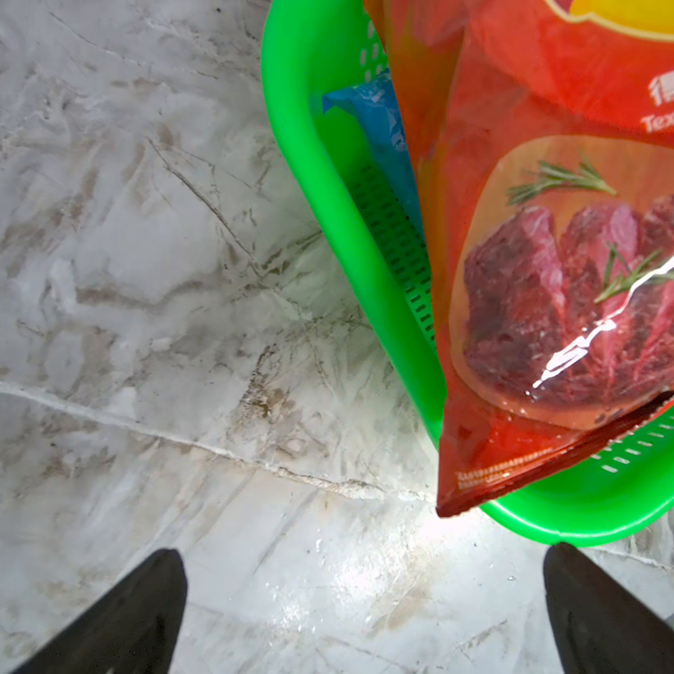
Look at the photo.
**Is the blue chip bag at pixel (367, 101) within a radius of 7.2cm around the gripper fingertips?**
No

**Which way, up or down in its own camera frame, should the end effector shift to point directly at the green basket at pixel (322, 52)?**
up

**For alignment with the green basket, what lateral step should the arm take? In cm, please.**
1.8 left

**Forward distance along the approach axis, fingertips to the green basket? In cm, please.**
14.4

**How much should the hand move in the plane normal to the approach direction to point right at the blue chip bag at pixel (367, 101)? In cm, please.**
0.2 right, 10.4 up

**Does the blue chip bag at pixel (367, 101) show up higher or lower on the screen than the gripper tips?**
Higher

